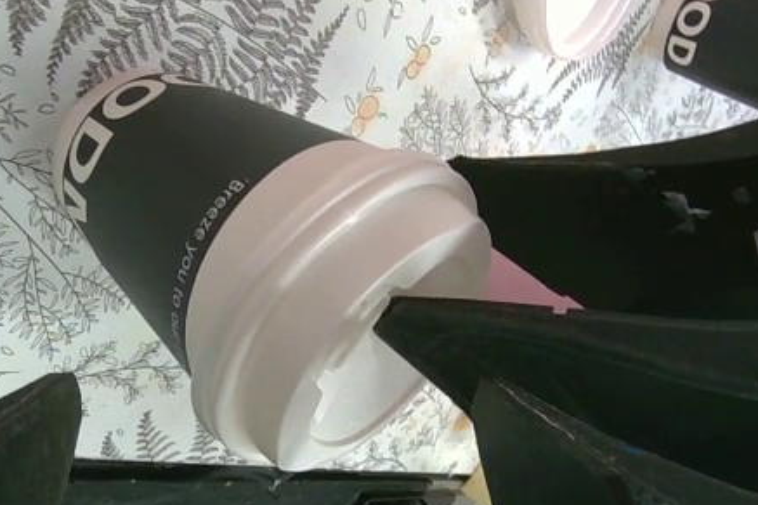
Suppose a fan blew on the dark paper cup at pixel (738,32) from the side that faces away from the centre of the picture. Which way would it get pushed, right or left?
a) right
b) left

b) left

Should I advise someone starting from the white lid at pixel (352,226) to search to the left in the image for the dark paper cup?
a) no
b) yes

a) no

Of the statements the dark paper cup is nearer or the white lid is nearer, regarding closeness to the lens, which one is an error?
a) the dark paper cup is nearer
b) the white lid is nearer

a) the dark paper cup is nearer

With focus locked on the dark paper cup, does the white lid sit in front of the focus or behind the focus?
a) in front of the focus
b) behind the focus

a) in front of the focus

